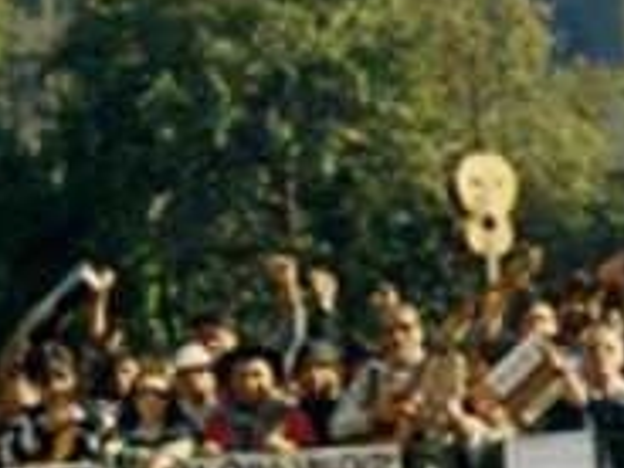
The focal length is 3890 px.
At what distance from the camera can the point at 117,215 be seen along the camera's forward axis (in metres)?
57.2

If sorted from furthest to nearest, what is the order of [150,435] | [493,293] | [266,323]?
1. [266,323]
2. [493,293]
3. [150,435]

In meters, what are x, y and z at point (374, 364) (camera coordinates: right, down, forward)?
(0.21, 0.43, 12.82)

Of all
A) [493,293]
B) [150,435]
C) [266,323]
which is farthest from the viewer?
[266,323]

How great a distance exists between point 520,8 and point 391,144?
5.46 metres

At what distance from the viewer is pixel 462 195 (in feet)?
55.8

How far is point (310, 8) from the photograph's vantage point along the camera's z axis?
57.1 metres

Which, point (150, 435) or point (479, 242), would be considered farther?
point (479, 242)

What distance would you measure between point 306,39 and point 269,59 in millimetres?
745

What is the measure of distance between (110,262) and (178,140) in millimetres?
2210

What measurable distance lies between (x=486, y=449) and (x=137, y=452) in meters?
1.11

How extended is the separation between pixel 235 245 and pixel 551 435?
145 feet

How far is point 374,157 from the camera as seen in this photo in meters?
56.6

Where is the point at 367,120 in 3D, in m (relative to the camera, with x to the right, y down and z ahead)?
(0.81, -1.65, 56.40)

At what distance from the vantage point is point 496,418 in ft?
41.0

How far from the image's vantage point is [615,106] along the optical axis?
76343 millimetres

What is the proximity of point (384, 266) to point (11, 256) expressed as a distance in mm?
5844

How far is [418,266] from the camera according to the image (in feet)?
186

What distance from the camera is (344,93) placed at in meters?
56.0

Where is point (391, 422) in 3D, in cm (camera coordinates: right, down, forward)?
(25, 60, 1242)

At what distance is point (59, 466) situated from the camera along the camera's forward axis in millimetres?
12187

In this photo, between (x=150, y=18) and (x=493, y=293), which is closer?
(x=493, y=293)
